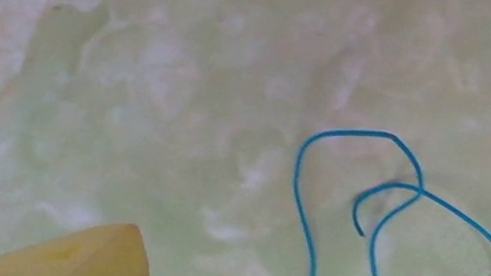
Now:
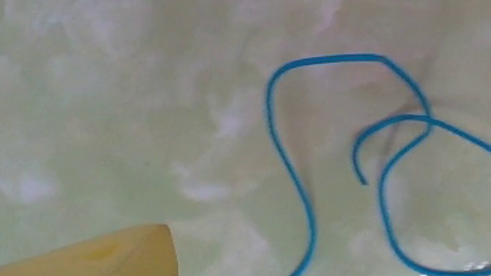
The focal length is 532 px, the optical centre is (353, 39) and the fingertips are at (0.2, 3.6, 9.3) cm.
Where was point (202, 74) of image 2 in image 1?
[237, 134]
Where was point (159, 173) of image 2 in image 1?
[190, 213]
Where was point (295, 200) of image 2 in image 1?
[302, 246]
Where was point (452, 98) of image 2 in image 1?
[436, 173]
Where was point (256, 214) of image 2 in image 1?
[266, 255]
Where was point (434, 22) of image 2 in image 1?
[427, 111]
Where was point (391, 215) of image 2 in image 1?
[378, 265]
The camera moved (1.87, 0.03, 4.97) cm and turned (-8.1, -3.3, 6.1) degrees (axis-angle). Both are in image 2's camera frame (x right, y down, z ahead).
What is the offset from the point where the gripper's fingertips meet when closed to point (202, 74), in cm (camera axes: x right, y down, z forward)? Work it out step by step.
Match in image 1: (237, 134)
Lens distortion: small
Without the rotation = (237, 134) rotated by (8.1, 3.3, -6.1) degrees = (277, 67)
Parallax in x = 277 - 202 = 75 px
Pixels from centre = 277 - 353 = -76 px
Depth = (focal length * move right - pixels from centre * move ahead) / parallax = (532 * 1.87 - (-76) * 4.97) / 75 = (994.84 - (-377.72)) / 75 = 1372.56 / 75 = 18.3 cm
Right of the camera = (x - centre x) * depth / focal length = (202 - 353) * 18.3 / 532 = -5.2 cm
Down from the camera = (y - centre y) * depth / focal length = (74 - 39) * 18.3 / 532 = 1.2 cm
From the fingertips = (right, down, depth) - fingertips = (-5.2, 1.2, 18.3) - (0.2, 3.6, 9.3) = (-5.4, -2.4, 9.0) cm
Would the fingertips close on that exact spot? no
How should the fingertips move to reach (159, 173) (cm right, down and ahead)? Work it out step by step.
Match in image 1: (190, 213)
Lens distortion: small
Without the rotation = (190, 213) rotated by (8.1, 3.3, -6.1) degrees = (243, 145)
Parallax in x = 243 - 159 = 84 px
Pixels from centre = 243 - 353 = -110 px
Depth = (focal length * move right - pixels from centre * move ahead) / parallax = (532 * 1.87 - (-110) * 4.97) / 84 = (994.84 - (-546.7)) / 84 = 1541.54 / 84 = 18.4 cm
Right of the camera = (x - centre x) * depth / focal length = (159 - 353) * 18.4 / 532 = -6.7 cm
Down from the camera = (y - centre y) * depth / focal length = (173 - 39) * 18.4 / 532 = 4.6 cm
From the fingertips = (right, down, depth) - fingertips = (-6.7, 4.6, 18.4) - (0.2, 3.6, 9.3) = (-6.9, 1.0, 9.1) cm
Would the fingertips close on that exact spot? no
